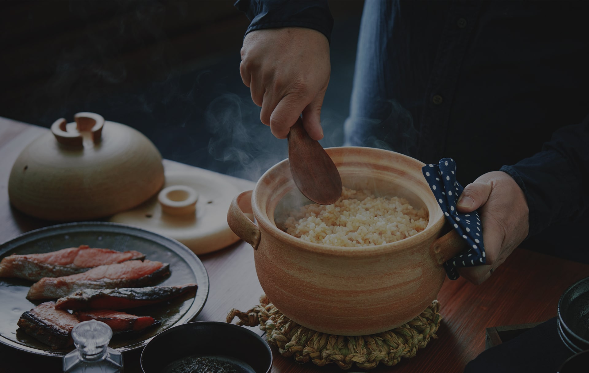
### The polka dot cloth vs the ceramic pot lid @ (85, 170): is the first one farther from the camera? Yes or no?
no

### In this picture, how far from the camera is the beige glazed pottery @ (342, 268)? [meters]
0.664m

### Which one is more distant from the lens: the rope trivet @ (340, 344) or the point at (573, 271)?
the point at (573, 271)

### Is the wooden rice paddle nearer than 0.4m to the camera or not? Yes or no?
no

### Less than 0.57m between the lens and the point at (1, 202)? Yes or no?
no

